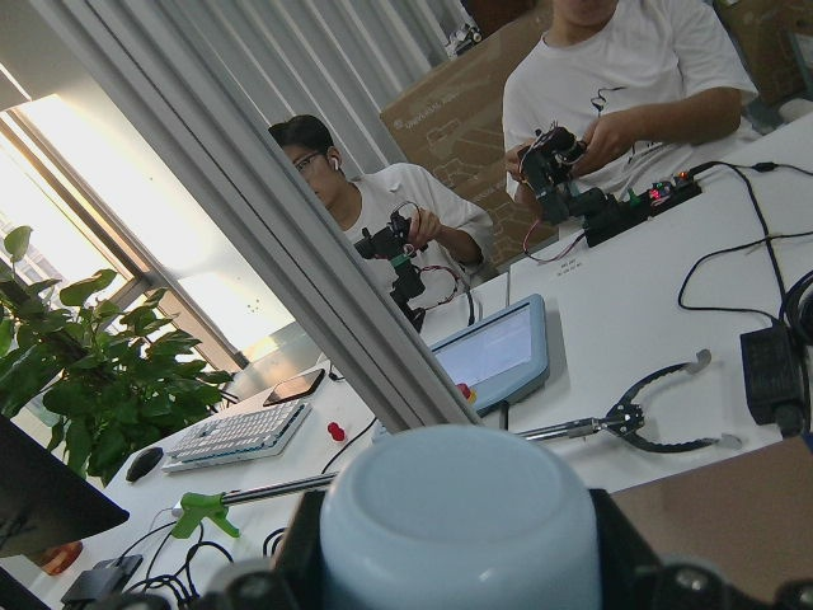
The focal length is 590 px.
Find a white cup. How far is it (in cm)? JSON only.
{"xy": [447, 517], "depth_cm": 11.3}
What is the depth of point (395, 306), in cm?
43.3
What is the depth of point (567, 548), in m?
0.110
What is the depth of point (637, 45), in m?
1.290
